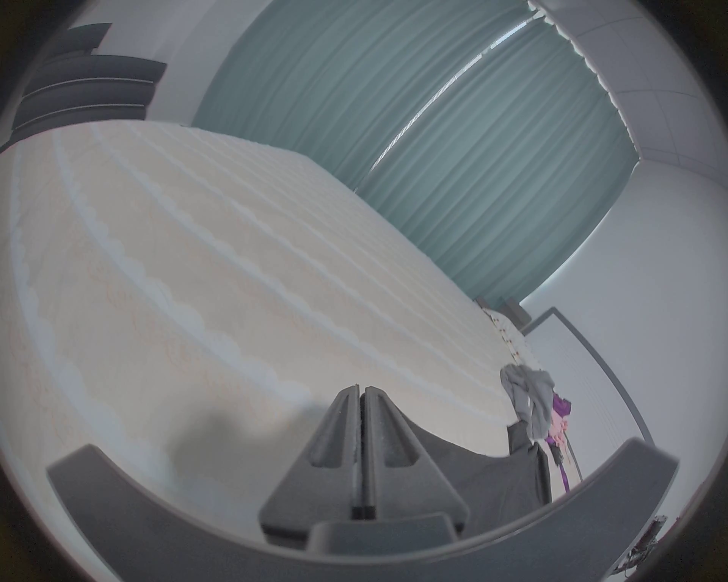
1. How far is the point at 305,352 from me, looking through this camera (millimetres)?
145 millimetres
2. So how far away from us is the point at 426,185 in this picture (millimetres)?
1196 millimetres
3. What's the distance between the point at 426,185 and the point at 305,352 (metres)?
1.382 metres
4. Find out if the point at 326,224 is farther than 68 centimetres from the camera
nope
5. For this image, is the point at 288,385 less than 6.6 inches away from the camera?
yep
